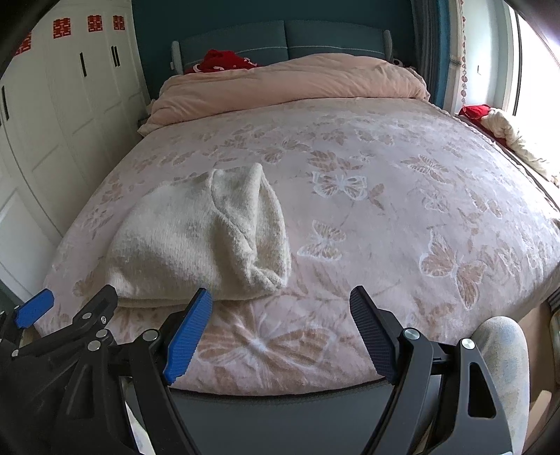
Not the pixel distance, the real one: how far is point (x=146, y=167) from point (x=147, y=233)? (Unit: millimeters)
436mm

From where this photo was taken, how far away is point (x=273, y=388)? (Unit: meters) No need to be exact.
0.20m

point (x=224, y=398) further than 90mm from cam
Yes

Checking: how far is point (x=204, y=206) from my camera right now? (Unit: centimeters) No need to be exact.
32cm

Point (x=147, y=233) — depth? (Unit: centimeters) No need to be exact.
27cm

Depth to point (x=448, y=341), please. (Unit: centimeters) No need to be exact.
20cm

